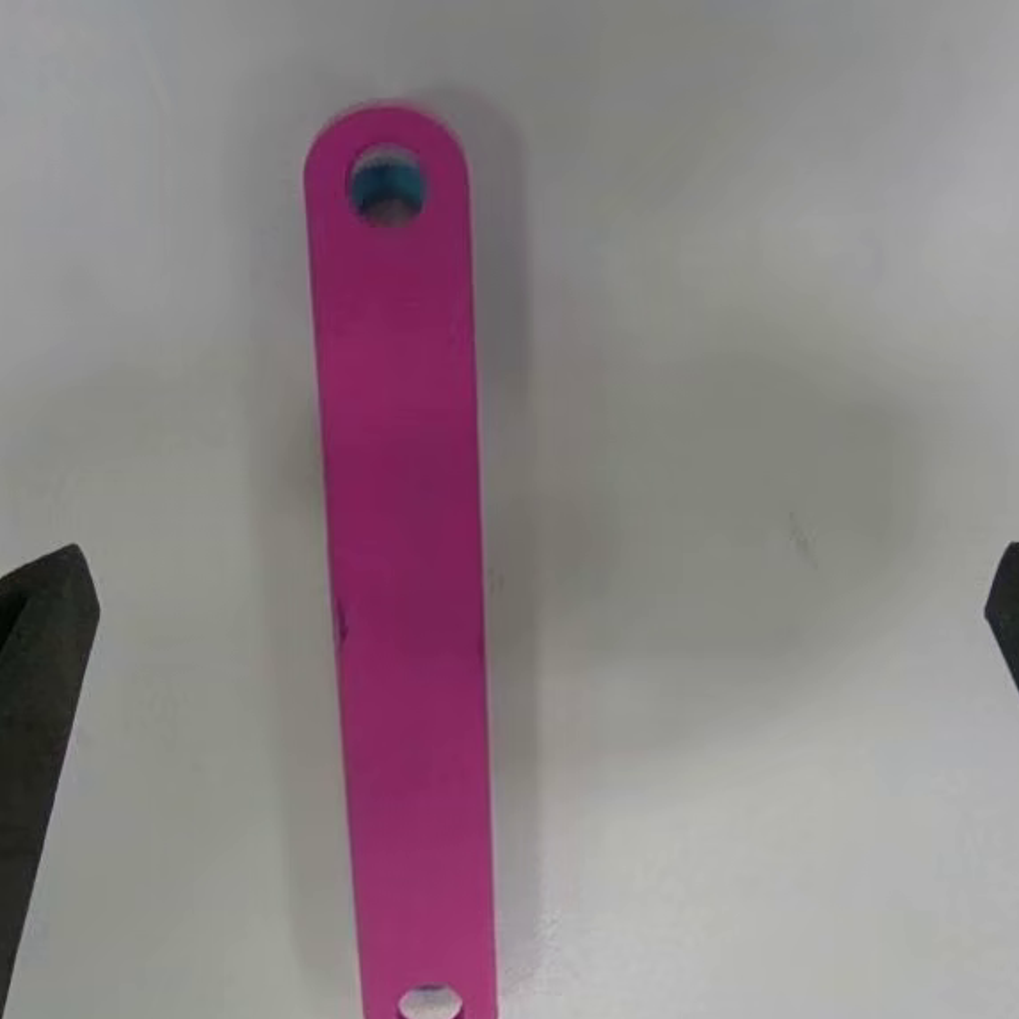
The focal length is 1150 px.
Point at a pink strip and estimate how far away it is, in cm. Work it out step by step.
Pixel: (401, 587)
Endpoints: (330, 588), (484, 581)
Apparent size = √((484 − 330)² + (588 − 581)²) = 154 px
Physical size ≈ 2.0 cm
Distance from the camera = focal length × physical size ÷ apparent size = 1150 × 2.0 ÷ 154 = 14.9 cm
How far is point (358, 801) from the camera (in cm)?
15.7
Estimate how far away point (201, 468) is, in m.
0.154
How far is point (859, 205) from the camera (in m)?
0.149
